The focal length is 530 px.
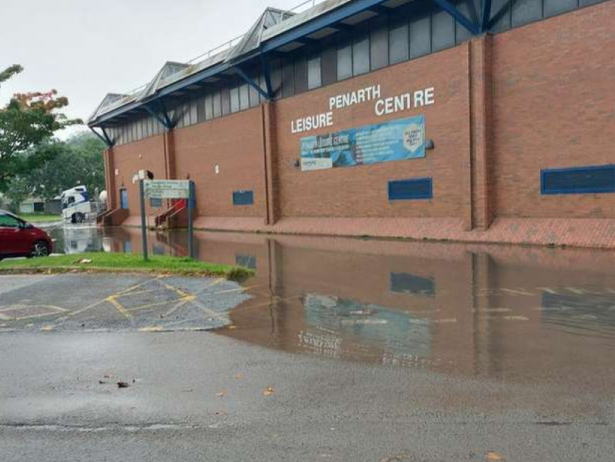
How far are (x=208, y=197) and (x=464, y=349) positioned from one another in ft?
94.9

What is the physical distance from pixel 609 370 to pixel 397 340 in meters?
2.20

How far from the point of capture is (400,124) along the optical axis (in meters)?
21.0

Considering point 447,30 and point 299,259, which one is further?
point 447,30

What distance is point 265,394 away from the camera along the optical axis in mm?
4647

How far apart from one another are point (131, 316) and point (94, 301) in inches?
61.1

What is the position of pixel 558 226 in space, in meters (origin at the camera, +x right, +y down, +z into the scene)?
(7.48, -0.14, 15.85)

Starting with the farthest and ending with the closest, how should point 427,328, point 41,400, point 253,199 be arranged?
point 253,199, point 427,328, point 41,400

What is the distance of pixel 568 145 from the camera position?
16.0 m

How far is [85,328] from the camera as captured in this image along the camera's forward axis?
288 inches

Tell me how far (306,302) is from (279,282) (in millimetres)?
2255

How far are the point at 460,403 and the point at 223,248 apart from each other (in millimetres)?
16082

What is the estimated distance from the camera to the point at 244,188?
1199 inches

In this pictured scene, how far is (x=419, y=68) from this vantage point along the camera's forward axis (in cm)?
2014

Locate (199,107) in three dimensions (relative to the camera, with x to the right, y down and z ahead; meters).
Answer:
(-6.93, -7.94, 34.22)

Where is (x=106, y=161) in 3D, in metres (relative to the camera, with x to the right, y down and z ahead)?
(-17.78, -6.12, 46.87)

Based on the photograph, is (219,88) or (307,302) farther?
(219,88)

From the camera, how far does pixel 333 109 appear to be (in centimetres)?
2396

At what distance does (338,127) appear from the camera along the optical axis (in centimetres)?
2375

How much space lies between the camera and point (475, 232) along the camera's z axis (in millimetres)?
17762

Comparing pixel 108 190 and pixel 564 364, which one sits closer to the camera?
pixel 564 364

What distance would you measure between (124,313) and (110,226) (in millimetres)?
37228

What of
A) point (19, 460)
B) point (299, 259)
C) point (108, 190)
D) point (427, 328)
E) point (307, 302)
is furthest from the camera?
point (108, 190)
